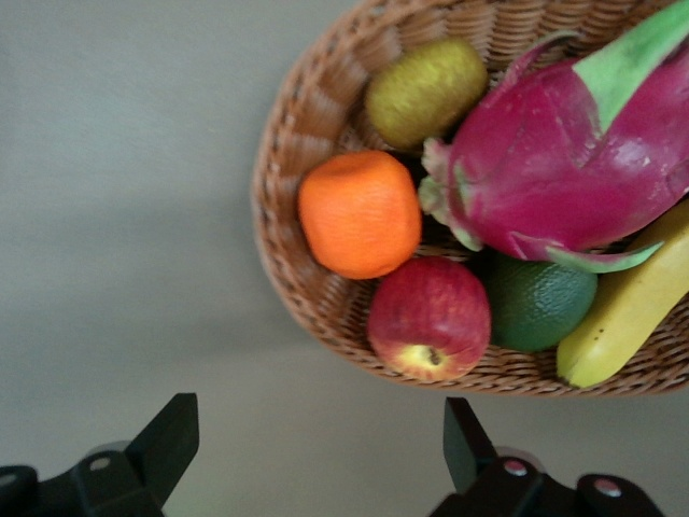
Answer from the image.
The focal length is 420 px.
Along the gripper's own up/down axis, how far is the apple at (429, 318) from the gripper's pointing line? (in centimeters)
In the tool frame, the up-or-down offset from the tool line to the apple at (429, 318) is 2.8 centimeters up.

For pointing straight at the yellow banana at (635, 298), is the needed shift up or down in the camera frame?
As shown by the wrist cam, the gripper reaches the yellow banana at (635, 298) in aim by moving up.

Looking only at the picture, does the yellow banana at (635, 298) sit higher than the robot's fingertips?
Yes.

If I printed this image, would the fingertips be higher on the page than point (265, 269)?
No.

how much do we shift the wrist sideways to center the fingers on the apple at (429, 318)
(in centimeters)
The arm's lateral step to align the jaws with the apple at (429, 318) is 5.3 centimeters right.

